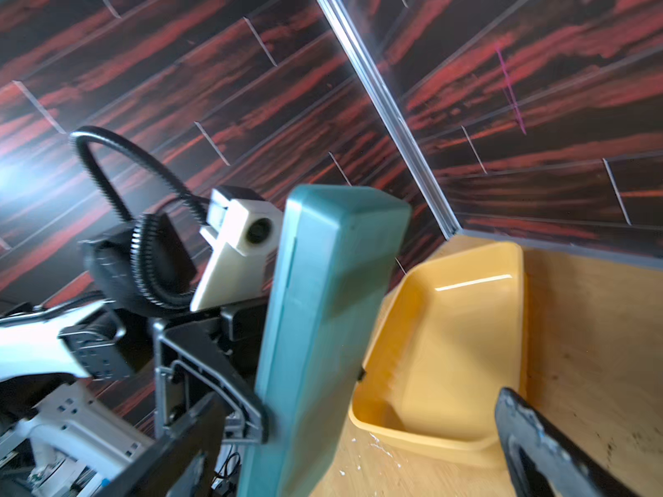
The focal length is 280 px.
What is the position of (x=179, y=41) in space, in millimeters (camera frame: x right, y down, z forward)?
(-326, -419, 626)

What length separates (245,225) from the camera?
0.607 ft

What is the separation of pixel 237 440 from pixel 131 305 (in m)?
0.127

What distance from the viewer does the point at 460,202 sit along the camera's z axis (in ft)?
2.355

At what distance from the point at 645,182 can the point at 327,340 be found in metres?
0.465

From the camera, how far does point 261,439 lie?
0.144 m

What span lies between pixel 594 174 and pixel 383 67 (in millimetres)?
484

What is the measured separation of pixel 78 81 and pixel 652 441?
1013mm

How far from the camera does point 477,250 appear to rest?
51.7 centimetres

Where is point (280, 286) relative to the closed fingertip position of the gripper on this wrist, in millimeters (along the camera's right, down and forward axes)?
(-35, -34, 36)

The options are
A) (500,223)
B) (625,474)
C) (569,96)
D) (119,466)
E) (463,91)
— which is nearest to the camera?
(625,474)

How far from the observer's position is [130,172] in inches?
25.53

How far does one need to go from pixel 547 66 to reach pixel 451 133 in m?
0.243

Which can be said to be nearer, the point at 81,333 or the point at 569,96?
the point at 81,333

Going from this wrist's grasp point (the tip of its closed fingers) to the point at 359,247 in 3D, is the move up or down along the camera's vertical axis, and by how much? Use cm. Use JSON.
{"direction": "up", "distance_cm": 5.1}

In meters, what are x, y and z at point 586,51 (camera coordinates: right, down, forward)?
(0.298, -0.215, 0.300)

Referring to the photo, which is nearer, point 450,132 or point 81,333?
point 81,333

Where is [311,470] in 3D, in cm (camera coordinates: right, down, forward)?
(-1.1, 12.8, 17.4)

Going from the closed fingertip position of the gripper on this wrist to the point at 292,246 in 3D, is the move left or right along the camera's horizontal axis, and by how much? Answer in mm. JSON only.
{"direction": "left", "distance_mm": 29}

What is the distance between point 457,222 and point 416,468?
60.7 cm

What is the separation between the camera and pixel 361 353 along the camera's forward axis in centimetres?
16.8

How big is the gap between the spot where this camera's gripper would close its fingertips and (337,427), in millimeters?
103

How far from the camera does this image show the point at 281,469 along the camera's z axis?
0.502 ft

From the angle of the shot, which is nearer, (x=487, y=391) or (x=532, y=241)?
(x=487, y=391)

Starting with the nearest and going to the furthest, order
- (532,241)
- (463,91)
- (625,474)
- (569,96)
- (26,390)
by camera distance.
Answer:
(625,474) → (569,96) → (26,390) → (463,91) → (532,241)

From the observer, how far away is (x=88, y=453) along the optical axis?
38.8cm

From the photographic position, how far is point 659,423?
0.801 ft
